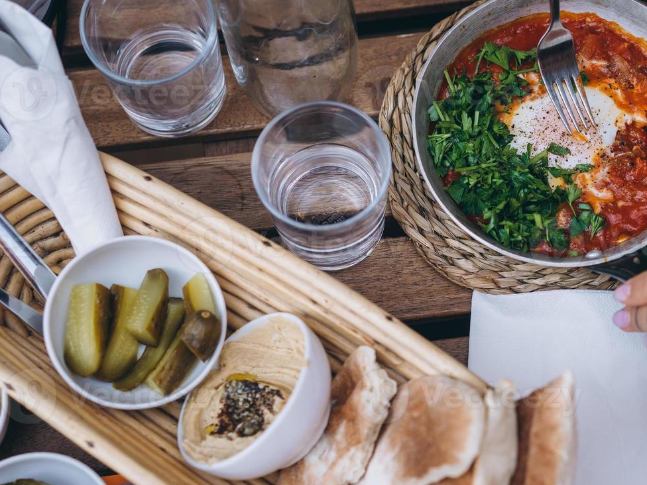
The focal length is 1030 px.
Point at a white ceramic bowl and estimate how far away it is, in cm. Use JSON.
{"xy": [126, 273], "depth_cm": 66.9}
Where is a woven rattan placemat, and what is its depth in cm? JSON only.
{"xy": [505, 268], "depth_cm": 70.3}
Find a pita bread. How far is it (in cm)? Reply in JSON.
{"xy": [532, 480], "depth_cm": 58.1}
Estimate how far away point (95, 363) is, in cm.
63.1
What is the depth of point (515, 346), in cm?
70.8
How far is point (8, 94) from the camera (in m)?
0.605
